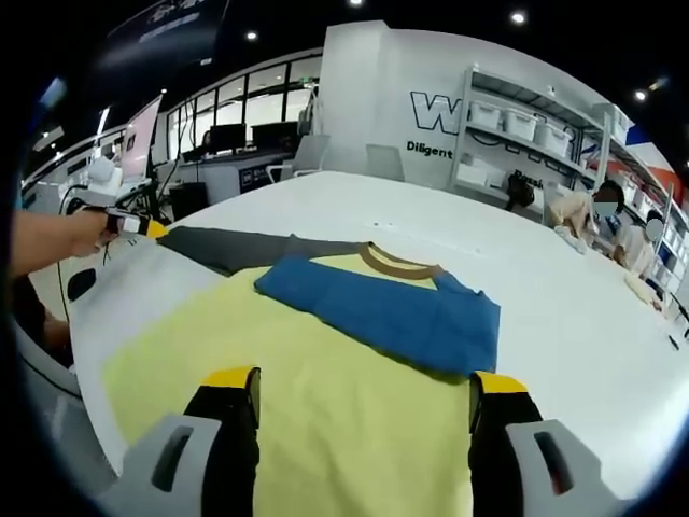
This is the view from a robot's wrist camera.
- For this image, is the camera closer to the shirt near (x=323, y=377) or not, when compared with the ribbed brown collar near (x=398, y=262)? Write 1 for yes and 0 for no.
- 1
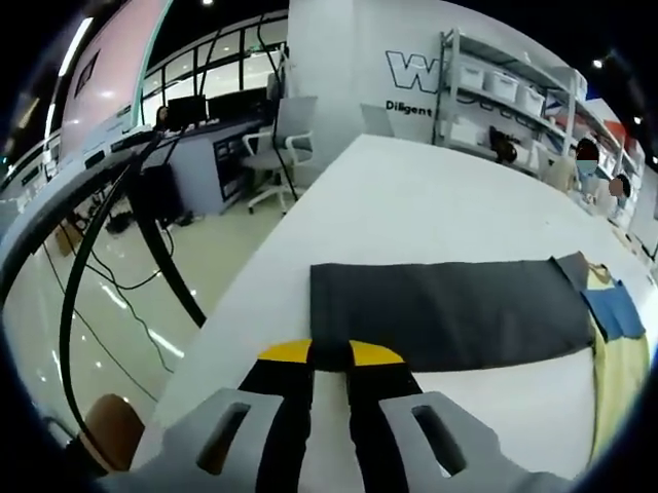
- For this image, is the camera closer to the dark grey sleeve near (x=452, y=308) or not, when compared with the spot at pixel (x=194, y=383)? Write 1 for yes and 0 for no.
- 0
